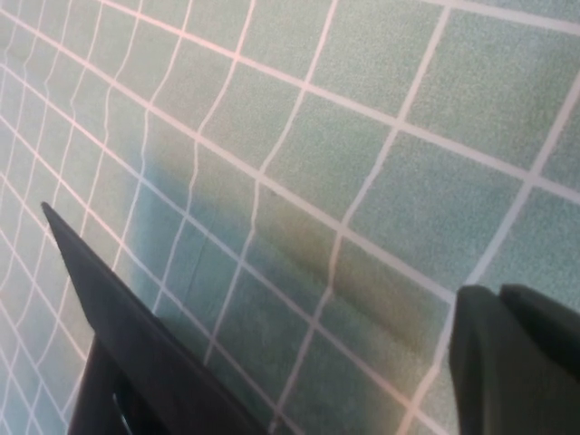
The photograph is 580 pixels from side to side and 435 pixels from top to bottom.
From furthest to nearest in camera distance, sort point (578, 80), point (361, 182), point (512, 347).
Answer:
1. point (361, 182)
2. point (578, 80)
3. point (512, 347)

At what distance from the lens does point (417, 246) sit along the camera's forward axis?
7.03 inches

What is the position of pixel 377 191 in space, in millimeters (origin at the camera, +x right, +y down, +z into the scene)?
(31, -13, 191)

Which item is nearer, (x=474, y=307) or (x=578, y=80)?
(x=474, y=307)

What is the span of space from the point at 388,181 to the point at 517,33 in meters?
0.059

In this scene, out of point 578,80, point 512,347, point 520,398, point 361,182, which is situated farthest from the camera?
point 361,182

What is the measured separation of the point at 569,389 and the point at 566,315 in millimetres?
38

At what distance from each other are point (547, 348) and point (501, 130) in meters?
0.095

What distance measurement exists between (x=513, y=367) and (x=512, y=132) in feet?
0.350

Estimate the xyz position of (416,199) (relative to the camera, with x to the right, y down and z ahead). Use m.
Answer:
(0.042, -0.010, 0.180)

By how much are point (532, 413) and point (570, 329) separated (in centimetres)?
4.7

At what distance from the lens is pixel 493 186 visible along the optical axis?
16.3 cm

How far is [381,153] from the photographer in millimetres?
191

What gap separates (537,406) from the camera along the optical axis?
1.95 inches

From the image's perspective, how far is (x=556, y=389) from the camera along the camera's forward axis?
6.1cm

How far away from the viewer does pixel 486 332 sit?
0.284 ft

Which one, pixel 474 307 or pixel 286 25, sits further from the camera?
pixel 286 25

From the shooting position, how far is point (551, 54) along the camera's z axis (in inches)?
6.08

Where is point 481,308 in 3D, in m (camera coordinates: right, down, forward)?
(0.034, 0.014, 0.098)

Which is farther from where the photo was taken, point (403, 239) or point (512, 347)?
point (403, 239)

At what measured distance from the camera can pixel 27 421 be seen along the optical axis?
1.258 feet

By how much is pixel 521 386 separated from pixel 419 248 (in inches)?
4.64

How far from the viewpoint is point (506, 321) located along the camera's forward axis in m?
0.092
